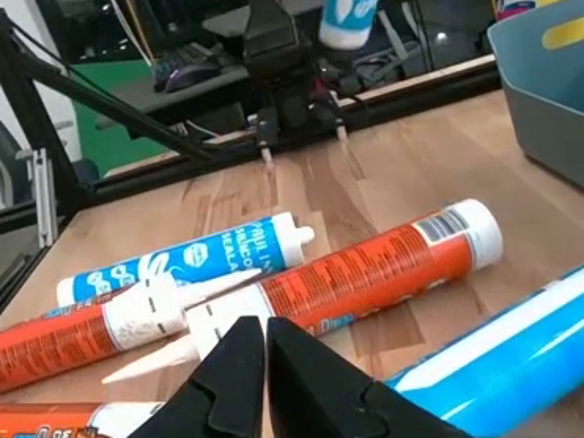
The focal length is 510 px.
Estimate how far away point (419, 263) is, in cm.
34.3
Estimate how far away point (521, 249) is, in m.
0.379
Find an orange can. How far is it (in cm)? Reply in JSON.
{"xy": [66, 423], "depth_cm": 29.7}
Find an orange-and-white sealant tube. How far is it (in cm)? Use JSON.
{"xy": [21, 355], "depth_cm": 41.0}
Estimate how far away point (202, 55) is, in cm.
134.5
